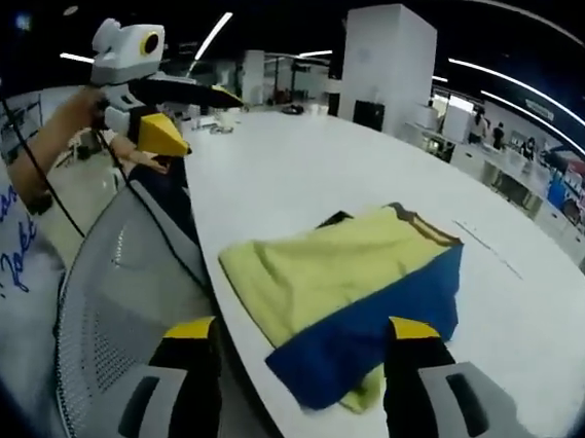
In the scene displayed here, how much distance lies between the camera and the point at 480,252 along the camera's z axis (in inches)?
14.24

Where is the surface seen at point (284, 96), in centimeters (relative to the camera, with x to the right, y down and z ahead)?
(-26.4, -350.3, 551.6)

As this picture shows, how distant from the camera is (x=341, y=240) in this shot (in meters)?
0.344

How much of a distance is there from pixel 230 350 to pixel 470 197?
33.51 inches

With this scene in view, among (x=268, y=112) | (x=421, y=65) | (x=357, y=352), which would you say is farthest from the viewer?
(x=421, y=65)

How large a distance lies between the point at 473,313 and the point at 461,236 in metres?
0.228

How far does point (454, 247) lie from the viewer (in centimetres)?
35.6

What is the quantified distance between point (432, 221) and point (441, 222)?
3.1cm

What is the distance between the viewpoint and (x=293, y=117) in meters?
1.439

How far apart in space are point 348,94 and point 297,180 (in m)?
3.107

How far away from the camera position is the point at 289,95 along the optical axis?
549.9 cm

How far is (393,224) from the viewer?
0.409m

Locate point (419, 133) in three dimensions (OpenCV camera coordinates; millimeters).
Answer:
(1936, -1344, 2751)

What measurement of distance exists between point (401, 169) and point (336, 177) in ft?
1.014

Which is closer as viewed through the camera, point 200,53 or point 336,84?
point 336,84

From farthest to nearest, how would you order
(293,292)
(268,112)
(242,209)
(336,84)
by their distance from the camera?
(336,84), (268,112), (242,209), (293,292)

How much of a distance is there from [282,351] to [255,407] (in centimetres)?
7.7

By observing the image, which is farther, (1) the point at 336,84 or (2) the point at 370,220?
(1) the point at 336,84

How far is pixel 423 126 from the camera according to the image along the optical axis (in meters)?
2.113

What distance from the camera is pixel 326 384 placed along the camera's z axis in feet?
0.570

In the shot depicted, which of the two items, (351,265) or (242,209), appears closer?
(351,265)

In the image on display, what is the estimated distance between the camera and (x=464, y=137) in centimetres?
172.1

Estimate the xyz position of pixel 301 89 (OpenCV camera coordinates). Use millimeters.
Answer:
(225, -3638, 5373)
